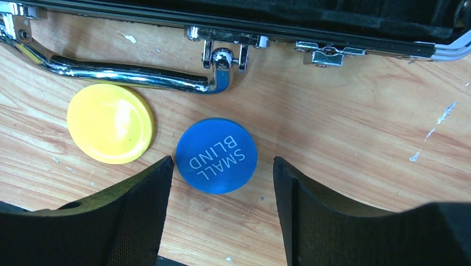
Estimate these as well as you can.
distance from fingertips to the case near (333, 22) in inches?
3.8 inches.

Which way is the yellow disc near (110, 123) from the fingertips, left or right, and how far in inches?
2.6 inches to the left.

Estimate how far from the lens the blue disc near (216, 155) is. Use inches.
5.6 inches.

